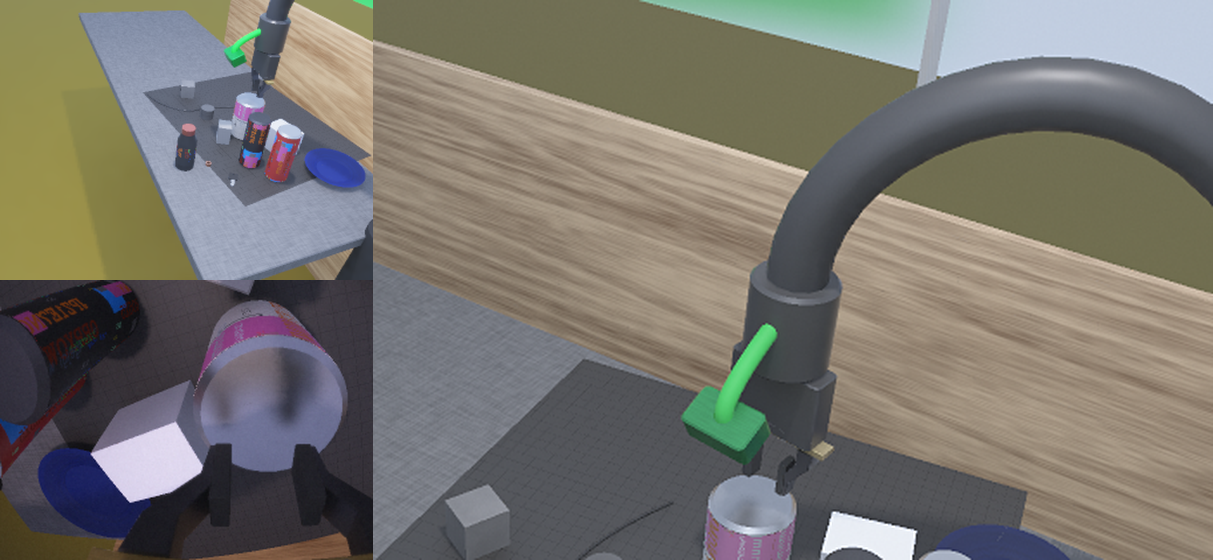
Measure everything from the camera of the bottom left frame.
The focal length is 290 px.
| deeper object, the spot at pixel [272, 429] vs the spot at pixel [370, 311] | The spot at pixel [370, 311]. |
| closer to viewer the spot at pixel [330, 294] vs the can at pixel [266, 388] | The can at pixel [266, 388]. |
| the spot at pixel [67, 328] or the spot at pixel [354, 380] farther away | The spot at pixel [354, 380]. |
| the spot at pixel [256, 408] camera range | 12.8 cm. |
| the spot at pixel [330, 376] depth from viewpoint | 11.4 cm. |
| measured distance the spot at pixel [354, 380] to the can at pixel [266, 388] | 14.9 cm. |
